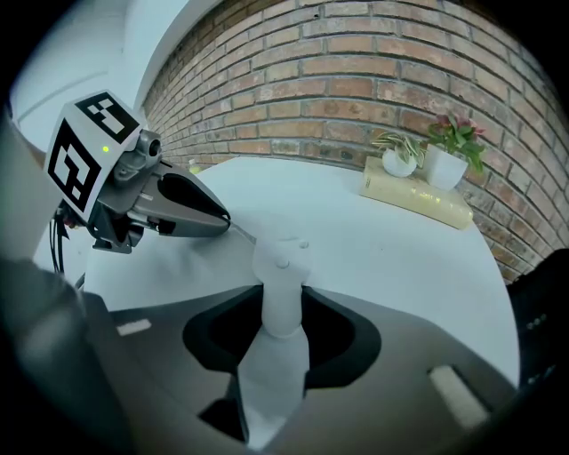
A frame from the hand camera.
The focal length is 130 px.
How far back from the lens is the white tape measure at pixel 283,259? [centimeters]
Roughly 11.4 centimeters.
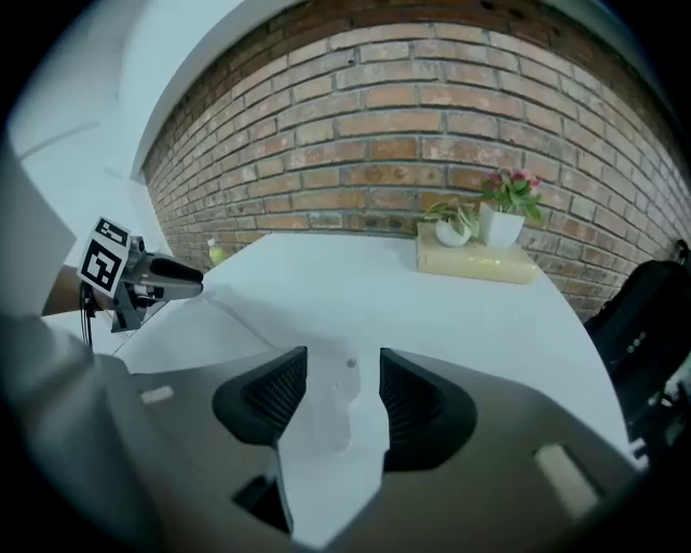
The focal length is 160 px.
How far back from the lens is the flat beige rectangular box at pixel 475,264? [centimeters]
Roughly 23.0 centimeters.
